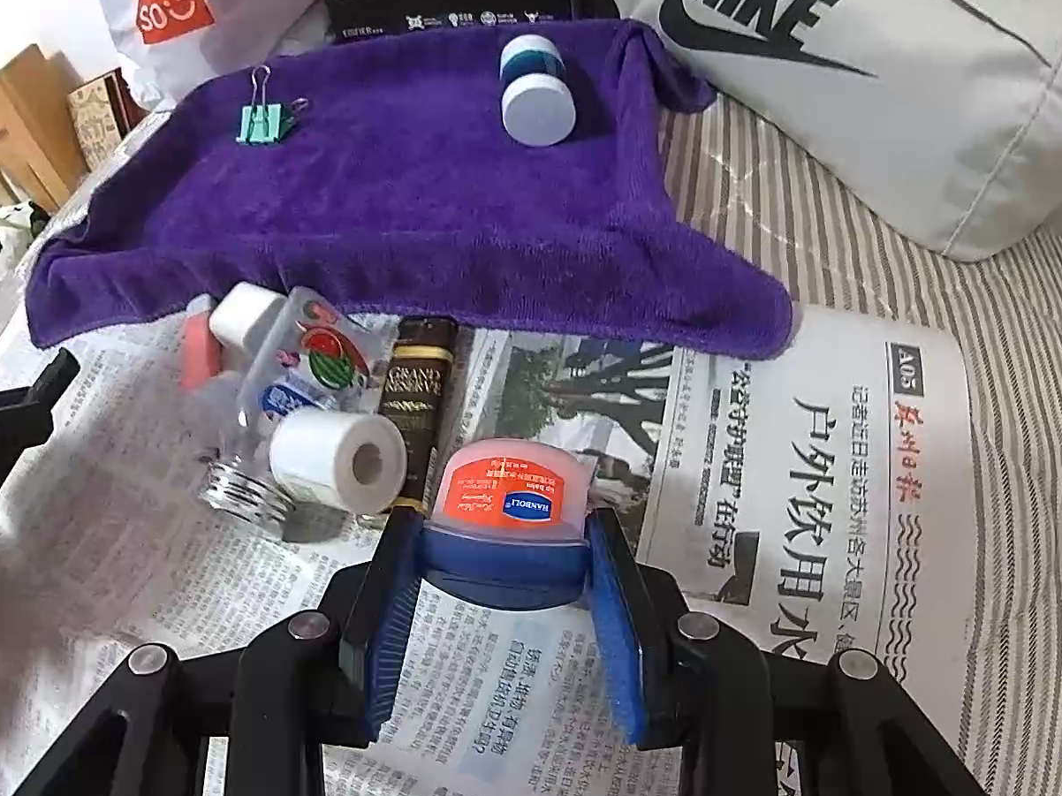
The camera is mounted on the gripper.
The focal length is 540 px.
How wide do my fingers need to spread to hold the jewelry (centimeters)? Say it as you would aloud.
not in this picture
I'd like to know the width of the white tape roll. I need it in centimeters. Say it as you would aloud.
three centimetres
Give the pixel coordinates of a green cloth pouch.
not visible
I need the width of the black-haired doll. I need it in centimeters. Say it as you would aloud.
no black-haired doll in this image
